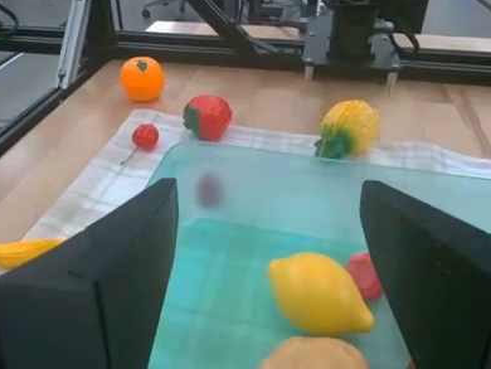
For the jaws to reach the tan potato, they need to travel 25 mm to the right, 107 mm down and 50 mm forward.
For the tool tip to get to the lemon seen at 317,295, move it 39 mm to the right, 103 mm down and 85 mm forward.
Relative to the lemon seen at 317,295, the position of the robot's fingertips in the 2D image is higher.
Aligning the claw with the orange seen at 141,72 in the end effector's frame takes 111 mm to the left and 36 mm down.
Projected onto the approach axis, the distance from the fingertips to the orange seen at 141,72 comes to 372 mm.
